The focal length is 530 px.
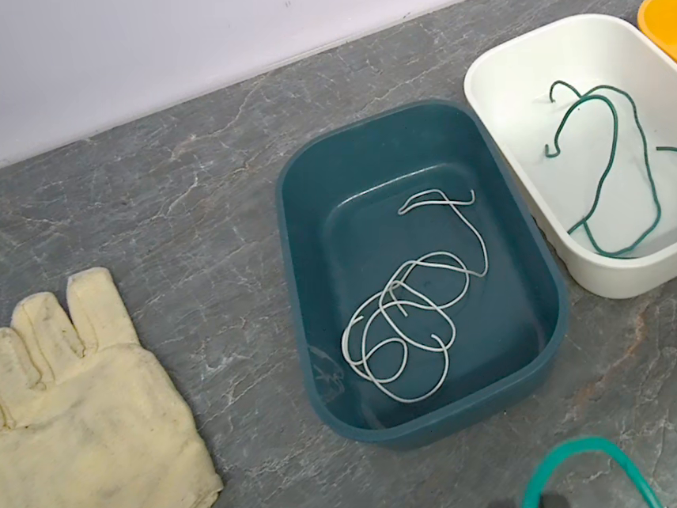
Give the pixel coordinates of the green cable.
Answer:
[584,442]

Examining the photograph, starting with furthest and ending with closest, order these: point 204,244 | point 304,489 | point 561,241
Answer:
point 204,244
point 304,489
point 561,241

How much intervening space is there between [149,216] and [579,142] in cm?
39.8

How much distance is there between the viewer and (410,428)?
297 mm

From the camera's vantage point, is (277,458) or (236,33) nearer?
(277,458)

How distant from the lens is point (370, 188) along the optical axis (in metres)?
0.482

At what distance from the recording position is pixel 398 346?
0.397m

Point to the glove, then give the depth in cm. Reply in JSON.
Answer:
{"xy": [69, 461], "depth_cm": 44.1}

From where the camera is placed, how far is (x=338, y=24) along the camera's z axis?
0.650 m

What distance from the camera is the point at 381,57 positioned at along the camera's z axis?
596mm

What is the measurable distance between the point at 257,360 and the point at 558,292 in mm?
235

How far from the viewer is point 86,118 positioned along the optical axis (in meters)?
0.686

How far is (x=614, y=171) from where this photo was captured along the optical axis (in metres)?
0.409

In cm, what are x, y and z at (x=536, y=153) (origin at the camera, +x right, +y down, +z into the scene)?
(17.4, -8.4, 44.8)

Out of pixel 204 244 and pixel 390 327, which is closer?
pixel 390 327

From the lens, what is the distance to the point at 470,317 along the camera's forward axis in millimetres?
386

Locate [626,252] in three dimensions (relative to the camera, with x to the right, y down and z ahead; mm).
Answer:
(216, 0, 366)

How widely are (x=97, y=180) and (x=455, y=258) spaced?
14.91 inches

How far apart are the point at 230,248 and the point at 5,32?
0.303 metres

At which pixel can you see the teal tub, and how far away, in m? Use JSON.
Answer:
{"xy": [305, 255], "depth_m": 0.421}
